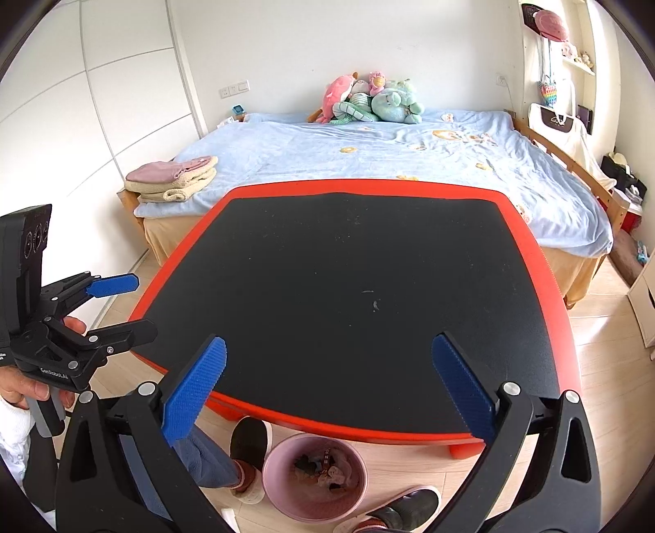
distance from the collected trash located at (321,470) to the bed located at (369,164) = 91.3 centimeters.
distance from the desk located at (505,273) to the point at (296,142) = 105.6 centimeters.
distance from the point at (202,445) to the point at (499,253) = 57.1 centimeters.
